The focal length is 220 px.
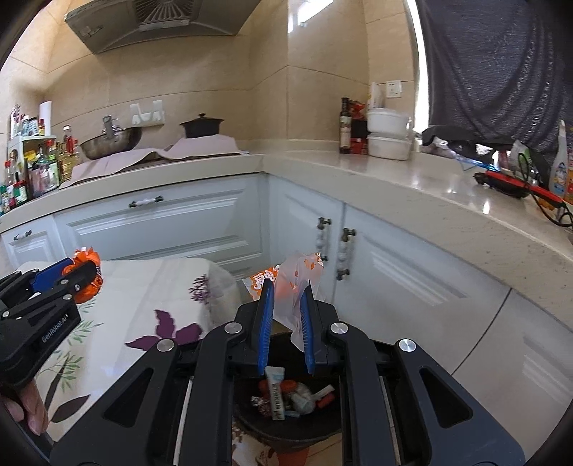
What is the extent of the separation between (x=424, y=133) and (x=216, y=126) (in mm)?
840

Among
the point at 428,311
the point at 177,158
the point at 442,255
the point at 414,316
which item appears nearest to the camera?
the point at 442,255

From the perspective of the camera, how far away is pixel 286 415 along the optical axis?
14.65 inches

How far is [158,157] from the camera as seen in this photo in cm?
63.8

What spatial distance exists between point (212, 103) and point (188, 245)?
817 mm

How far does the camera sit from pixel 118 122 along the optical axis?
30.41 inches

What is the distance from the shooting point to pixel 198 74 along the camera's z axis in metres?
0.915

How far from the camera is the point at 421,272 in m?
0.291

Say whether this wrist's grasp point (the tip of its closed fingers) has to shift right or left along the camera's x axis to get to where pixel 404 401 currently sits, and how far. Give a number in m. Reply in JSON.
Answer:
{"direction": "right", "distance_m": 0.034}

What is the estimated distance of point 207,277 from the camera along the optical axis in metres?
0.389

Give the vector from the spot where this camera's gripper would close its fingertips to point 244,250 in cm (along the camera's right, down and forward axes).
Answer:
(-16.4, 3.7, 69.6)

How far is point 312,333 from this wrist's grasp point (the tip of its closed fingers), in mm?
53

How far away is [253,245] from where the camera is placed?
32.94 inches

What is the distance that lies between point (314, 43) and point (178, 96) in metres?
0.745

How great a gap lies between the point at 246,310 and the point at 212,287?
0.376 m

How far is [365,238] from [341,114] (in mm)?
606

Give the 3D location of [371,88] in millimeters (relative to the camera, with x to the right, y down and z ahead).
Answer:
(371, -632, 782)

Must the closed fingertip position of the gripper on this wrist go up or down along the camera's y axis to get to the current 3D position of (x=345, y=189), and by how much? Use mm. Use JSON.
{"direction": "up", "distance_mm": 110}

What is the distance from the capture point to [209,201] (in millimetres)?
694

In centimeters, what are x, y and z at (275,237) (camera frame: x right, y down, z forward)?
(-4.1, 2.3, 79.0)

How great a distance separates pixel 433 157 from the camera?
66.6 cm

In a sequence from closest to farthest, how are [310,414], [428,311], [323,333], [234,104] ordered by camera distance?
[323,333] < [428,311] < [310,414] < [234,104]

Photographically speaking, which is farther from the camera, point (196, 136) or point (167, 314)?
point (196, 136)

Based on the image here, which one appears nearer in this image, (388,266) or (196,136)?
(388,266)

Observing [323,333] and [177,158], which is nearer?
[323,333]

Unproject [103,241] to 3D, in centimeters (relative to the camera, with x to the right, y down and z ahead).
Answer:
(-61.7, 3.3, 54.9)

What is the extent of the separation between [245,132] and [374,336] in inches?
46.12
